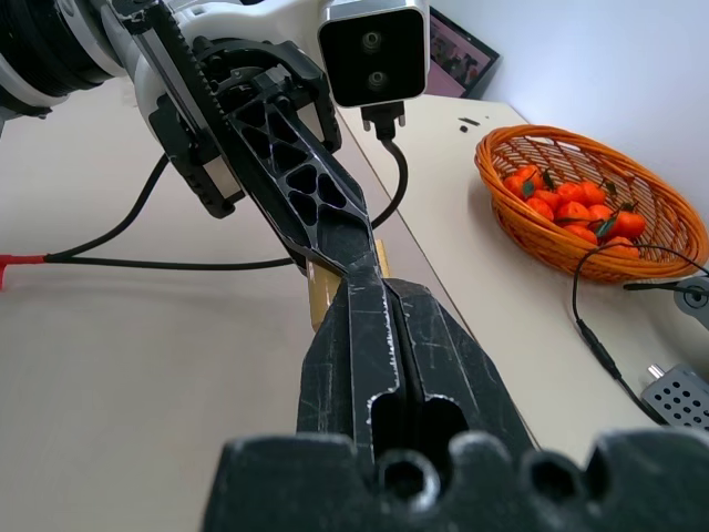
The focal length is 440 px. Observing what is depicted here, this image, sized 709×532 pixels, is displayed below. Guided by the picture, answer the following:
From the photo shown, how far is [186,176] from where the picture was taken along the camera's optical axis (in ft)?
0.487

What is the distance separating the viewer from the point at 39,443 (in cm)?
24.8

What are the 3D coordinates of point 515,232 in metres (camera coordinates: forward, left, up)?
(0.509, -0.193, 0.041)

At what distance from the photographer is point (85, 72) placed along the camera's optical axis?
0.752 feet

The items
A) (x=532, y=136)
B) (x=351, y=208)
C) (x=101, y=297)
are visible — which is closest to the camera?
(x=351, y=208)

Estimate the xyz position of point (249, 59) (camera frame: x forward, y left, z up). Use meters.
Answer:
(0.149, 0.034, 0.071)

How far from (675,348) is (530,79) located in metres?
0.564

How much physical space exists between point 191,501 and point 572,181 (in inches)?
24.01

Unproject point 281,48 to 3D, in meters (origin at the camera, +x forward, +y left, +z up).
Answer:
(0.152, 0.024, 0.076)

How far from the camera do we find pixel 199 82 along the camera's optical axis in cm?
12.0

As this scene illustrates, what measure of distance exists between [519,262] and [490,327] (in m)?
0.119

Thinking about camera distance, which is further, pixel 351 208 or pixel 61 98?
pixel 61 98

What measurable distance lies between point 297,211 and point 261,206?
12 millimetres

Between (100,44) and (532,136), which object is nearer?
(100,44)

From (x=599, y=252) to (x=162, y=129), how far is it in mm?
418

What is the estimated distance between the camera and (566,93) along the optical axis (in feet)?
2.464

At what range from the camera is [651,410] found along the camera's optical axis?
39.7cm

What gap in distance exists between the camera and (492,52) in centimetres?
86.5

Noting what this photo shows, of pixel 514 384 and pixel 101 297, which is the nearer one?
pixel 101 297

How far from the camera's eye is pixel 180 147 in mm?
140

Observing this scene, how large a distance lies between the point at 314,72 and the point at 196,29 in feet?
0.156

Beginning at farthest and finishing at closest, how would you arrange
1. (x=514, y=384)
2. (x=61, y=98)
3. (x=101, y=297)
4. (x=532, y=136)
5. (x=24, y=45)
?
(x=532, y=136) → (x=514, y=384) → (x=101, y=297) → (x=61, y=98) → (x=24, y=45)

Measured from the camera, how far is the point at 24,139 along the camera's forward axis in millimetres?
403
